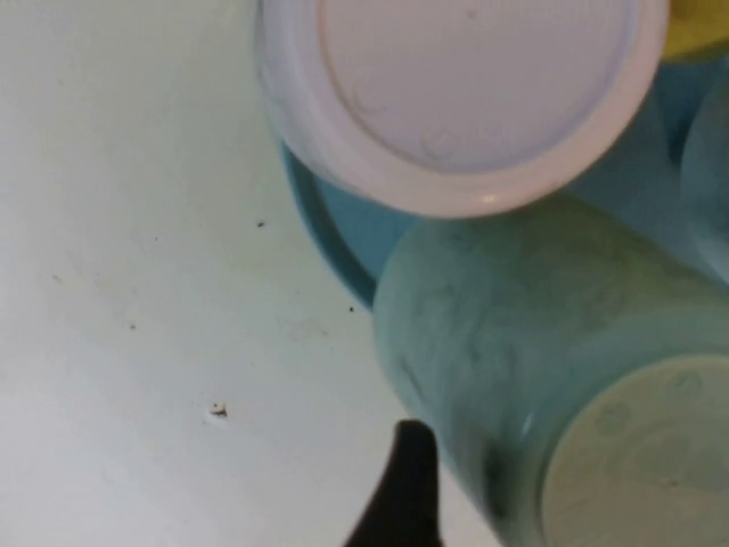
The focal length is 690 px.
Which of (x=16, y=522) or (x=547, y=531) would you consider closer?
(x=547, y=531)

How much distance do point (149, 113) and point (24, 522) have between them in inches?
6.81

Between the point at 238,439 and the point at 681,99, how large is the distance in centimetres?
20.2

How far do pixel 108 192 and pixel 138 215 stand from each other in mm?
13

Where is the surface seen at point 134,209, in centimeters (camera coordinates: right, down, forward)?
(-8.2, -2.9, 25.1)

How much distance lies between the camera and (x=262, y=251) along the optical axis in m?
0.254

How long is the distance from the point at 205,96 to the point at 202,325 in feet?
0.273

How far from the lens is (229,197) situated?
24.9 cm

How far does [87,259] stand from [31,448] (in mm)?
81

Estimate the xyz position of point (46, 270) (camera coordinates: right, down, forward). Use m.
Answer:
(-0.116, -0.007, 0.256)

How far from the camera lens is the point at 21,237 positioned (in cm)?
25.4

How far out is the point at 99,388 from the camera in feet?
0.878

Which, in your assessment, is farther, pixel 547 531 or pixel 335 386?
pixel 335 386

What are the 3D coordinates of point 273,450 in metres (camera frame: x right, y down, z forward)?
(-0.035, 0.064, 0.274)

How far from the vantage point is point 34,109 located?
9.56 inches

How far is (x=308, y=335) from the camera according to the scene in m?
0.262

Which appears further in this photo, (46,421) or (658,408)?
(46,421)

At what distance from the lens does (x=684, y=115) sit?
234mm

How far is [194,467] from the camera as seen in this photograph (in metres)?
0.276

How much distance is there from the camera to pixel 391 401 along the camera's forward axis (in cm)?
26.8

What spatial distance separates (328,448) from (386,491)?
0.186m
